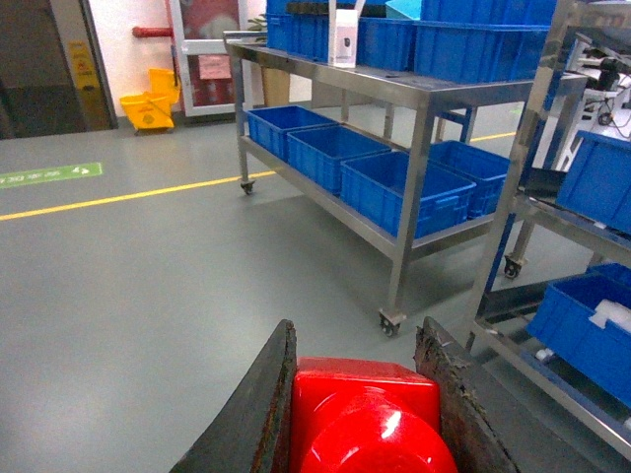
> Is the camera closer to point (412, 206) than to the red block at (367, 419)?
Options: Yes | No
No
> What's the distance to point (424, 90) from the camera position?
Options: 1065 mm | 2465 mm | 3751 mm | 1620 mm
1065 mm
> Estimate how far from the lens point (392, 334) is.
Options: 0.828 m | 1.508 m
1.508 m
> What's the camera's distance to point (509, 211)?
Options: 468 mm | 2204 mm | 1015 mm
1015 mm
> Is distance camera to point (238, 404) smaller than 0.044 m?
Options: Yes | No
No
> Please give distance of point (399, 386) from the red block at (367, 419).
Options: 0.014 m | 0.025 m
0.014 m
